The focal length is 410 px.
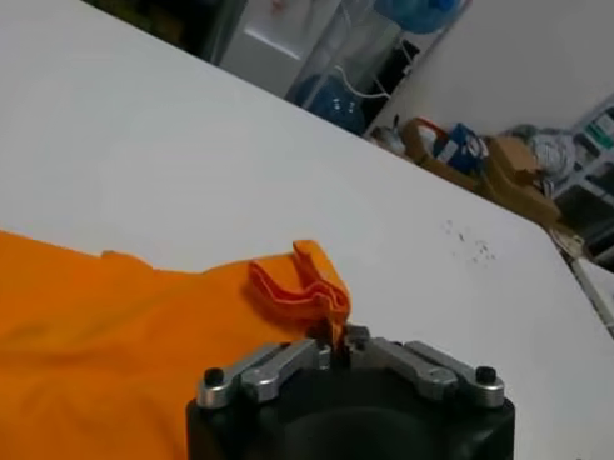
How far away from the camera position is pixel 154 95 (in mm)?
454

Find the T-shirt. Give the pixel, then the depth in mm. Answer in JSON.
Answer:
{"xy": [63, 344], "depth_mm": 239}

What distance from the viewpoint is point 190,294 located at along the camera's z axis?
0.300 metres

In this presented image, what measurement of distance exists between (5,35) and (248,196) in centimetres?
27.0

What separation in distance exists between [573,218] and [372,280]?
268.7 centimetres

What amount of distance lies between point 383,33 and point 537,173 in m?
1.141

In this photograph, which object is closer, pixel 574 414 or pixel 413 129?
pixel 574 414

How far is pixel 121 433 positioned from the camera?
0.247m

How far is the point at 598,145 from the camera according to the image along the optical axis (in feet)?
7.496

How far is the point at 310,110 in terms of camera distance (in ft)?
5.920

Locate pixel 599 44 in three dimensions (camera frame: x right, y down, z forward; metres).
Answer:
(1.472, -0.932, 2.047)

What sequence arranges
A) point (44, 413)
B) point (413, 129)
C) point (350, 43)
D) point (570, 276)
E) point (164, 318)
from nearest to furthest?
point (44, 413)
point (164, 318)
point (570, 276)
point (350, 43)
point (413, 129)

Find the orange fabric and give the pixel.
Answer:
(304, 286)

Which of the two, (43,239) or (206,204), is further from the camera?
(206,204)

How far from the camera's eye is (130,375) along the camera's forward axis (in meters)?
0.265

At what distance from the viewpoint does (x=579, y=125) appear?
237.4 centimetres

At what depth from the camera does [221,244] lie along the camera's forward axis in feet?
1.228

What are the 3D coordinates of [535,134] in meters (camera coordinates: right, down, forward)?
(1.310, -0.546, 2.335)

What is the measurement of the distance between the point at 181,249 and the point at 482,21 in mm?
2067
